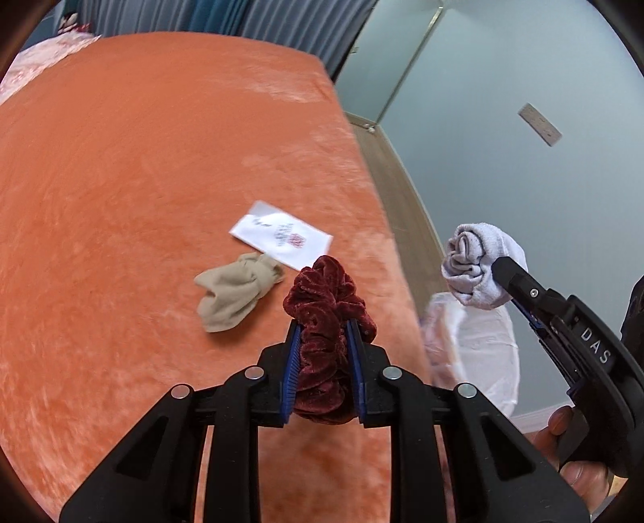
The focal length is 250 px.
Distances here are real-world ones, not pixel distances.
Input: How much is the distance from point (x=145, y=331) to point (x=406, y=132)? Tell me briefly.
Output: Roughly 185.4 centimetres in a straight line.
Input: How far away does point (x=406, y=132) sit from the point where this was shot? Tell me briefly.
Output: Somewhere near 154.4 centimetres.
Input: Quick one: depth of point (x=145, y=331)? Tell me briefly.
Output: Somewhere near 18.3 centimetres.
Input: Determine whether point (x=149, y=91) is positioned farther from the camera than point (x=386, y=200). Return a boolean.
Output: False
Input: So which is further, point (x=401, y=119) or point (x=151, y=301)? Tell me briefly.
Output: Point (x=401, y=119) is the more distant one.
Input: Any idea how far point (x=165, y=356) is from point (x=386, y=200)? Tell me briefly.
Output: It's about 136.5 centimetres.
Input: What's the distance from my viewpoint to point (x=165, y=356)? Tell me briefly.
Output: Around 18.2 centimetres.
